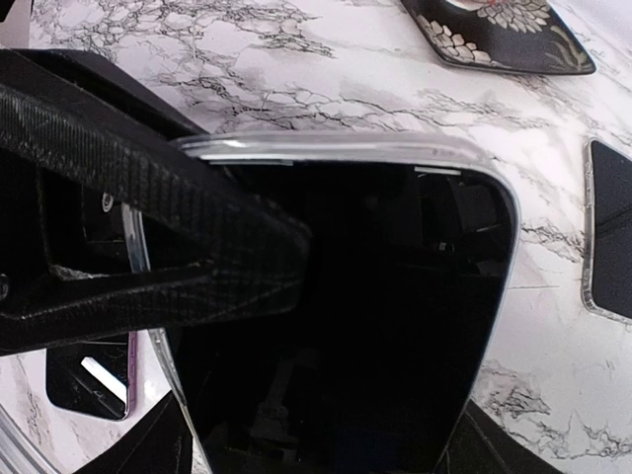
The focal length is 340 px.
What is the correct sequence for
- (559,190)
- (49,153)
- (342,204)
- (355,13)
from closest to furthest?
1. (49,153)
2. (342,204)
3. (559,190)
4. (355,13)

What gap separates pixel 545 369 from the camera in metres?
0.173

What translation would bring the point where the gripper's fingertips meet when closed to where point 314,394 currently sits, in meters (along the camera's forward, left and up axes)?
(-0.019, 0.000, 0.014)

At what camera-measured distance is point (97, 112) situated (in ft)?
0.144

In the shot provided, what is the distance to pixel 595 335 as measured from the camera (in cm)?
17.7

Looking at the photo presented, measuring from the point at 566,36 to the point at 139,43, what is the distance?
432 millimetres

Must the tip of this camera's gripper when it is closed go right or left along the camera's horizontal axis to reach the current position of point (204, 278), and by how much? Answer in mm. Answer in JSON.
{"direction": "left", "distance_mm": 17}

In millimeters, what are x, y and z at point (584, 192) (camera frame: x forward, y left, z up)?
(210, -223, 34)

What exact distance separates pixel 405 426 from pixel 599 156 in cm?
28.4

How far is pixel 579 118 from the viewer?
0.232 metres

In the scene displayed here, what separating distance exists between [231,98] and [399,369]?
0.227m

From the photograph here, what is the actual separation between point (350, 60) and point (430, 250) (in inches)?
9.18

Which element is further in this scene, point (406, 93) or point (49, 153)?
point (406, 93)

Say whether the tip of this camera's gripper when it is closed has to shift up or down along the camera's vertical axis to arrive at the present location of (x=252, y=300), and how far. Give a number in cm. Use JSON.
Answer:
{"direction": "up", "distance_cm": 4.1}

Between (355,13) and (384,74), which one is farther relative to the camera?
(355,13)

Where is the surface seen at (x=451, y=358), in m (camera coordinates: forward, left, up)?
(0.068, -0.032, -0.028)

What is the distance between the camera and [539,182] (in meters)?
0.213

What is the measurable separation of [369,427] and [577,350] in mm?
201

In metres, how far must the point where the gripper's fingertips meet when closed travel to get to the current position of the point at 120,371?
0.141

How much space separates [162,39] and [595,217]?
1.314 feet

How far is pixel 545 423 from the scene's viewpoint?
0.532ft

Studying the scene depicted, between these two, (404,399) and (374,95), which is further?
(374,95)

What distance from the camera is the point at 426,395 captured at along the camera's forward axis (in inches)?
2.84

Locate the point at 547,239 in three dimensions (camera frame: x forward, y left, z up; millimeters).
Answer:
(200, -169, -4)

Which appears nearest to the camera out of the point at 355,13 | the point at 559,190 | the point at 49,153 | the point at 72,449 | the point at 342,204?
the point at 49,153

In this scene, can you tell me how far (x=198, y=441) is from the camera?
0.081 meters

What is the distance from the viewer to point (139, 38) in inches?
10.58
